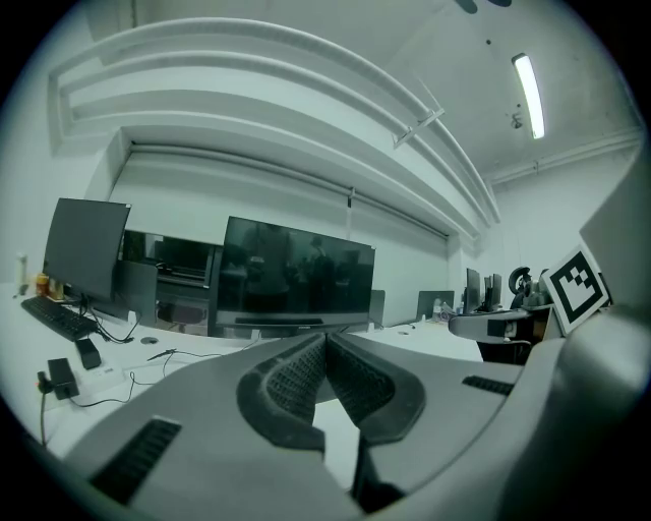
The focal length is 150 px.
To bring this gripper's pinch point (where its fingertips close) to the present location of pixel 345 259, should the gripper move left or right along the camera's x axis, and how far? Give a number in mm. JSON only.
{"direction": "right", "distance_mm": 76}

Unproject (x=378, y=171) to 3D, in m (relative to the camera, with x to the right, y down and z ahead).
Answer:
(0.464, -0.760, 1.199)

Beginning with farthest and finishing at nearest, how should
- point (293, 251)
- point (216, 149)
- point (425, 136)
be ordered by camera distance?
point (425, 136), point (216, 149), point (293, 251)

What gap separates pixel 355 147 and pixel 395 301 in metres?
1.38

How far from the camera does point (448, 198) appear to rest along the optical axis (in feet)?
5.13

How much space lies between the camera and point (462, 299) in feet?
5.71

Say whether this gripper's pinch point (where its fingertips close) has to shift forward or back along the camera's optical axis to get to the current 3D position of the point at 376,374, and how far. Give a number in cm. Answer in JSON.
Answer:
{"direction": "back", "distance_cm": 5.1}

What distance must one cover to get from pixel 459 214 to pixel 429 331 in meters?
1.86

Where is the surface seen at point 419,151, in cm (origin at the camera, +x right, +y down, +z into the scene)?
(73.6, -84.4, 95.3)

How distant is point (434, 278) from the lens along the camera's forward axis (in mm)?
1773

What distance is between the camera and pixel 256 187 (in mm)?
927

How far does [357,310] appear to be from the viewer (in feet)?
2.19

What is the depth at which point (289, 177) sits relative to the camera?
1036mm

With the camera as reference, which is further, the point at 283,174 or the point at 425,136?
the point at 425,136

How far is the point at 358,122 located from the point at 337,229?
0.89m

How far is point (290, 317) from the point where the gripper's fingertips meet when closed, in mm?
475

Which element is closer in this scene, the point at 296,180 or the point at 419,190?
the point at 296,180

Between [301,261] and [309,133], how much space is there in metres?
0.93

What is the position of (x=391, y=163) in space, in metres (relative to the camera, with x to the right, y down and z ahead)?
(0.553, -0.806, 1.124)

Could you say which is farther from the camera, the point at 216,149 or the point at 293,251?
the point at 216,149

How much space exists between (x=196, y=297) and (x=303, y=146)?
116.1 cm

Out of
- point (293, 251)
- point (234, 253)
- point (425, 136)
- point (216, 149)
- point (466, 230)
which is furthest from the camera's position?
point (466, 230)

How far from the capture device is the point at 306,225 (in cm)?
106.3

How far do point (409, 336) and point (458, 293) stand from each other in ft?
5.73

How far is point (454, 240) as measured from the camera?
1.97 m

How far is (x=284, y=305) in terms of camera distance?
20.78 inches

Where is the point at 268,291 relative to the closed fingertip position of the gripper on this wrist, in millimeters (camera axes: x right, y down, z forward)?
(-205, 59, 396)
